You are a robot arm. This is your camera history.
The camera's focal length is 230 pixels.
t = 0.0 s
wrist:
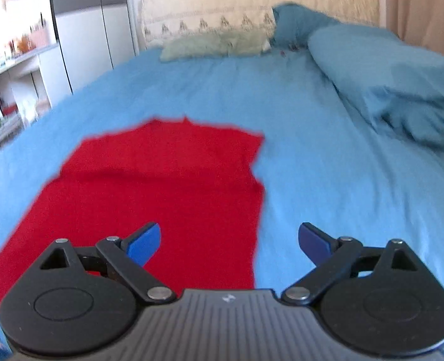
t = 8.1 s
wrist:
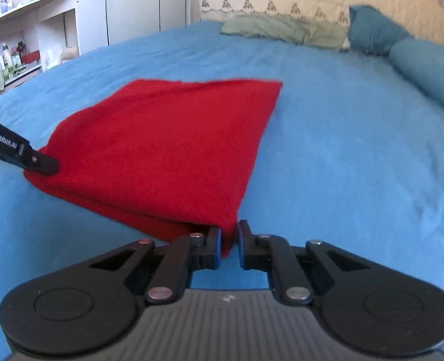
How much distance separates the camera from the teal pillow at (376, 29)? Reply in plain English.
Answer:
Estimated at 0.871 metres.
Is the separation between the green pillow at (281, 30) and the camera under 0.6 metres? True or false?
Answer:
False
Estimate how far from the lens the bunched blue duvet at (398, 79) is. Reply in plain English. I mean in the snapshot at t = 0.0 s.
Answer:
The camera is 0.381 metres from the bunched blue duvet at (398, 79).
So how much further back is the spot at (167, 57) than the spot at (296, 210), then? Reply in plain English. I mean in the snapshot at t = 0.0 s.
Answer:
0.910 metres farther.
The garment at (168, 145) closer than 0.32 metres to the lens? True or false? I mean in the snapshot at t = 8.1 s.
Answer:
True
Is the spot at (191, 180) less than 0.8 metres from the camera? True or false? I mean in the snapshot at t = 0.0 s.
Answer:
True
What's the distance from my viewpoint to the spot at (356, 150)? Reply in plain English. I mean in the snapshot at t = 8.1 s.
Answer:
About 0.223 metres from the camera.
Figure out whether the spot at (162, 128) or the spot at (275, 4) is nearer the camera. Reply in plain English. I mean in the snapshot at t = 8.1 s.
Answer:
Closer: the spot at (162, 128)
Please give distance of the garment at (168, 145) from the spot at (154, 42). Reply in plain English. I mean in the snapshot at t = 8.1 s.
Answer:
They're about 0.758 metres apart.
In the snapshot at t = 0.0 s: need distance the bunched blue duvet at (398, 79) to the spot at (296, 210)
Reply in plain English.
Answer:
Estimated: 0.405 metres.
